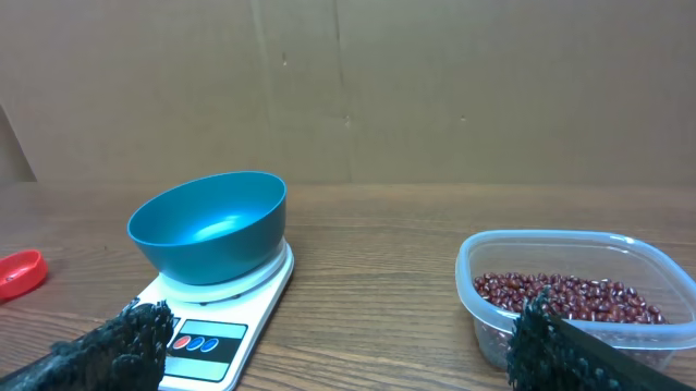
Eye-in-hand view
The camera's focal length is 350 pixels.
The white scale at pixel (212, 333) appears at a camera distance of 0.320 m.
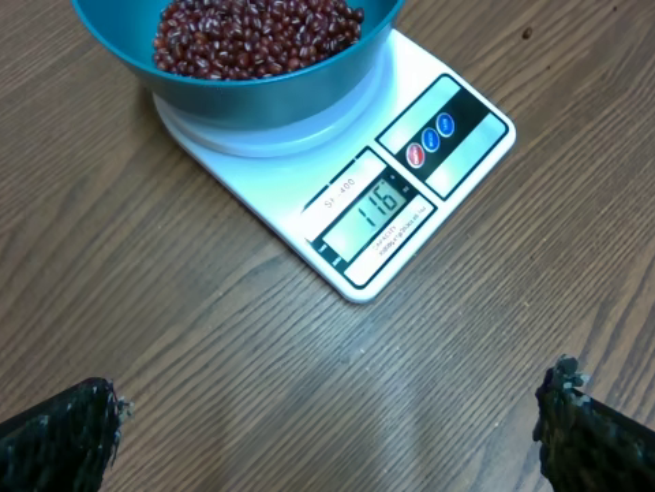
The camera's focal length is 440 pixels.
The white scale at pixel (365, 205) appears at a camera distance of 0.255 m.
